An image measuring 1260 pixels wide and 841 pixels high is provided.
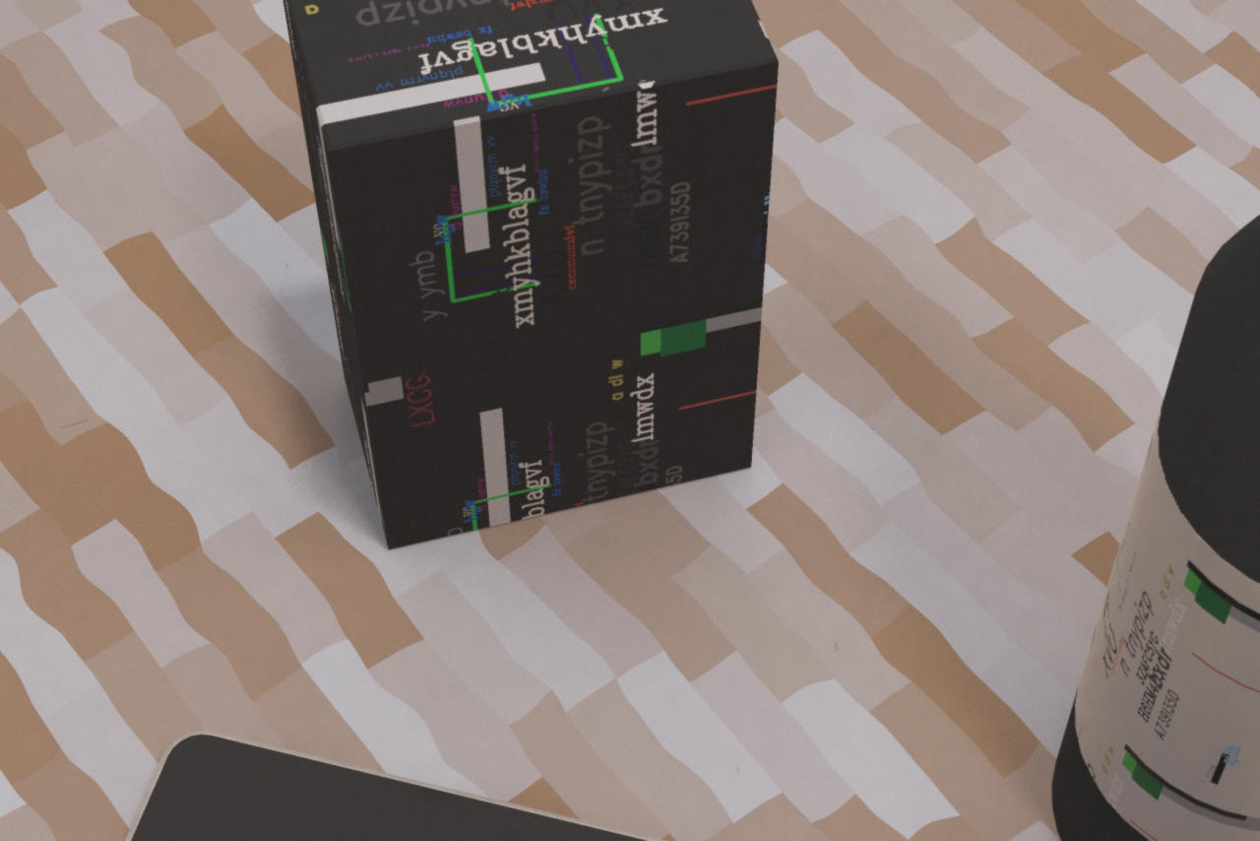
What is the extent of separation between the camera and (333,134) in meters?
0.510

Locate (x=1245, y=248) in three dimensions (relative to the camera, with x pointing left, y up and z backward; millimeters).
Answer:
(-114, 32, -432)

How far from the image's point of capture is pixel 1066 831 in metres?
0.575

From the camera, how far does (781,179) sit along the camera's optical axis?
0.716 metres

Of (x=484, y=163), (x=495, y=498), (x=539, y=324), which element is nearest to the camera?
(x=484, y=163)

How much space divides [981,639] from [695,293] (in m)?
0.123

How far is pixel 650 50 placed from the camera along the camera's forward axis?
0.526 metres

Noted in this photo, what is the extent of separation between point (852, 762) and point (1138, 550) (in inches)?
5.22

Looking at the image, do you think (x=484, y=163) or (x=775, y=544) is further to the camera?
(x=775, y=544)

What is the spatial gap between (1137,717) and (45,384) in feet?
1.081

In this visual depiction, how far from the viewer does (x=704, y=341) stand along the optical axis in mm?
598

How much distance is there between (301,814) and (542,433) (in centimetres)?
11.6

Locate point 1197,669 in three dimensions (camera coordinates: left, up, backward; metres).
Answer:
(-0.117, -0.051, -0.481)

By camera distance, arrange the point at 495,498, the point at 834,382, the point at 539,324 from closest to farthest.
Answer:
1. the point at 539,324
2. the point at 495,498
3. the point at 834,382

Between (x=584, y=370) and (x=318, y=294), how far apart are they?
4.98 inches

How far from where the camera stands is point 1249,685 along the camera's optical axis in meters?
0.473

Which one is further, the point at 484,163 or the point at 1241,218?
the point at 1241,218

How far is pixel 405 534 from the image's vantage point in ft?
2.064

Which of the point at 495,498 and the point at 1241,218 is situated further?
the point at 1241,218

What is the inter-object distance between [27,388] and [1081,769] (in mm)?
317

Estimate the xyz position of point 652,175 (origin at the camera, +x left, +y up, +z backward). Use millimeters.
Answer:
(-5, 57, -543)

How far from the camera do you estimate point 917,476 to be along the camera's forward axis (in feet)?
2.127

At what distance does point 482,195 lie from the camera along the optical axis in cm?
53.3
